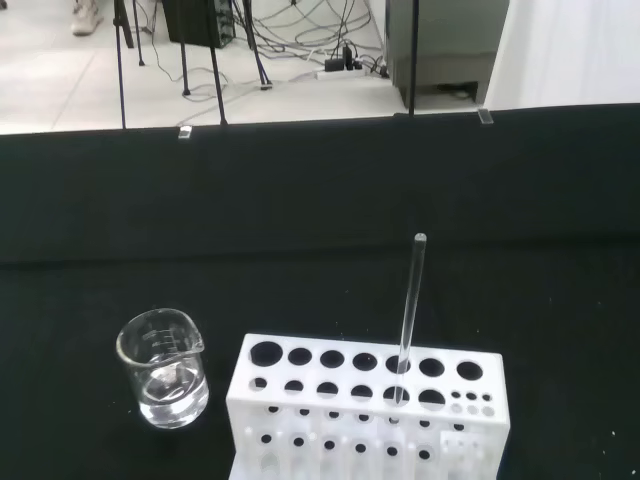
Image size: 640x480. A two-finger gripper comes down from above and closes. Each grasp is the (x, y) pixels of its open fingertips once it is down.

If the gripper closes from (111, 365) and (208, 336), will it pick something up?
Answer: Yes

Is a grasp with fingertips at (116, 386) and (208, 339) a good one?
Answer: Yes

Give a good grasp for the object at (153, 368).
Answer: [[111, 372], [210, 339]]

